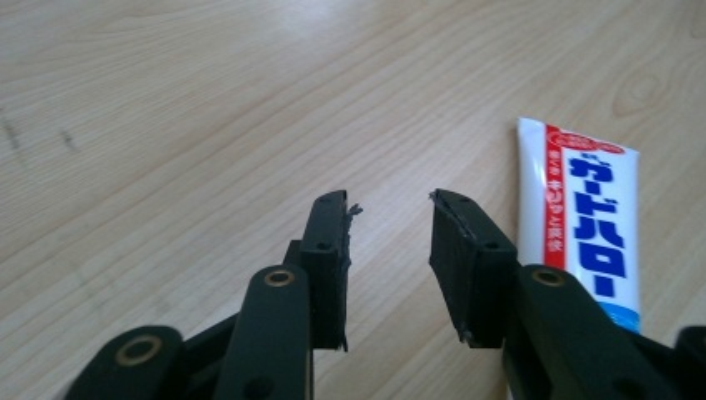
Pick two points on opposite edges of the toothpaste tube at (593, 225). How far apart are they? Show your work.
Physical size ≈ 4.7 cm
Edge pixels: (520, 225), (635, 225)
Apparent size = 635 - 520 = 115 px
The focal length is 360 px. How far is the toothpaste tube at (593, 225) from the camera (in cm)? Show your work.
Depth = focal length · physical size / apparent size = 360 · 4.7 / 115 = 14.7 cm
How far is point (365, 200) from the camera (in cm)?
17.0
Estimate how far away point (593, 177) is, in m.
0.15
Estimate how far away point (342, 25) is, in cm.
21.7
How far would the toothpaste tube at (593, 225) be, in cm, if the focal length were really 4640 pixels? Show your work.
Depth = focal length · physical size / apparent size = 4640 · 4.7 / 115 = 189.6 cm
